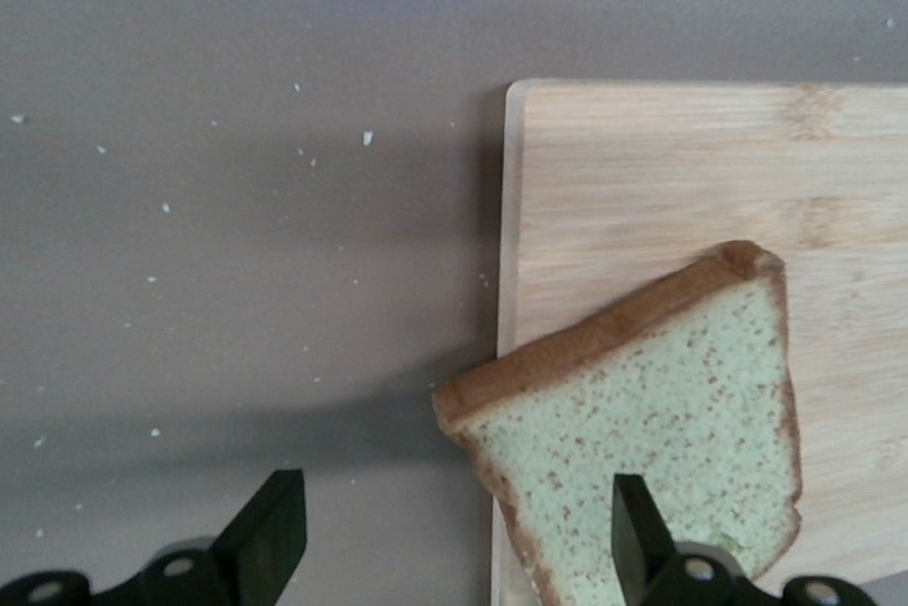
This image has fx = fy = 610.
Query: To centre the plain bread slice at <656, 453> in the shot, which way should the camera pan, left or right?
Result: right
Query: Were the photo reflected across its vertical midline, where would the wooden cutting board at <872, 242> end up, left or right?
Result: left
